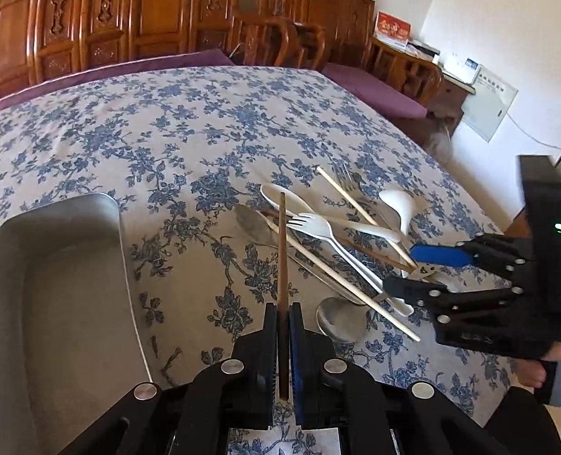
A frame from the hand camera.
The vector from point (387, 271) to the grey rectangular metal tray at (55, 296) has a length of 12 inches.
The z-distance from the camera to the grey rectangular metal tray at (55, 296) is 7 inches.
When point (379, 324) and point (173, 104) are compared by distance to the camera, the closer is point (379, 324).
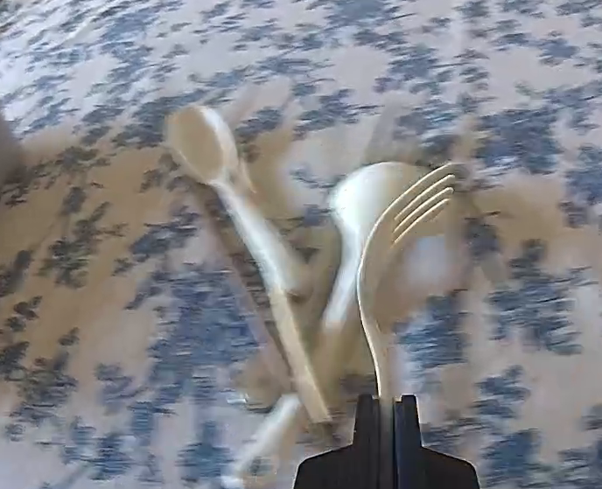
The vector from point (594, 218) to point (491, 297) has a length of 3 inches.
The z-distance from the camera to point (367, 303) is 8 inches.
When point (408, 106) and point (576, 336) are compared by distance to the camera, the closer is point (576, 336).
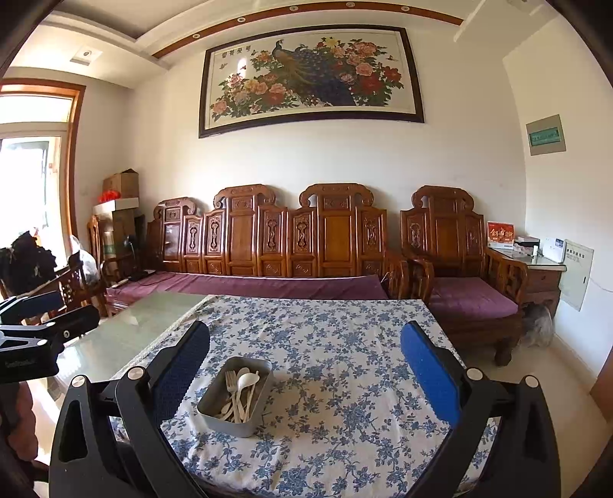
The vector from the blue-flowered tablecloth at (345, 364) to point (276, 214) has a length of 51 inches.
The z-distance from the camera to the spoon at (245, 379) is 19 inches.
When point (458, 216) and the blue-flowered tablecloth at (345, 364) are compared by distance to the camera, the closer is the blue-flowered tablecloth at (345, 364).
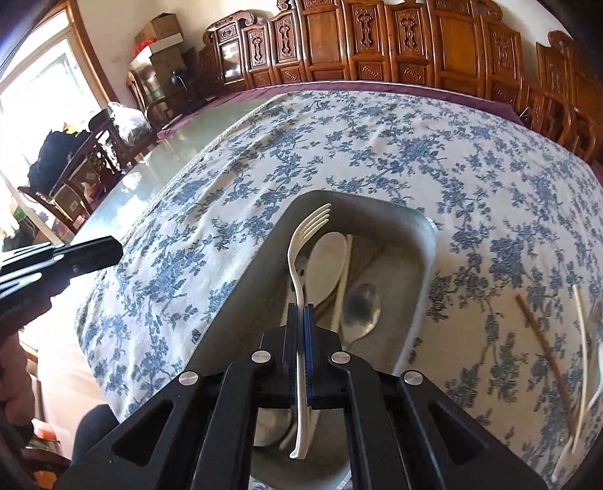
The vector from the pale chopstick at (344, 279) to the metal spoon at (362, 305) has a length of 1 inch.
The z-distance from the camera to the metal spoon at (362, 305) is 7 inches.
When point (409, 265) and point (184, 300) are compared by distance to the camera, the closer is point (409, 265).
